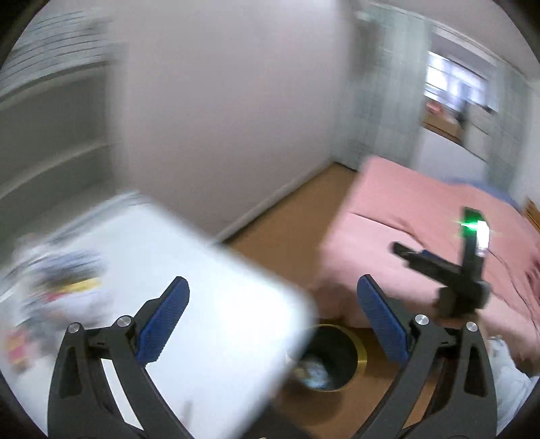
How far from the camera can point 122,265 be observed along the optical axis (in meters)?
0.245

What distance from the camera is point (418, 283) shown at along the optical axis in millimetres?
504

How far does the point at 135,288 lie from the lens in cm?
21.8

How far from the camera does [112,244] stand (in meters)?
0.277

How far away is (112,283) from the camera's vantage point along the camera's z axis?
21.5cm

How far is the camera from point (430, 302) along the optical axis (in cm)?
43.4

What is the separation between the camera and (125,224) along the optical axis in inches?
12.91

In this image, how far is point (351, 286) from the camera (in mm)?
563

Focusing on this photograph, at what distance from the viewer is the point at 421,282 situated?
0.505 meters
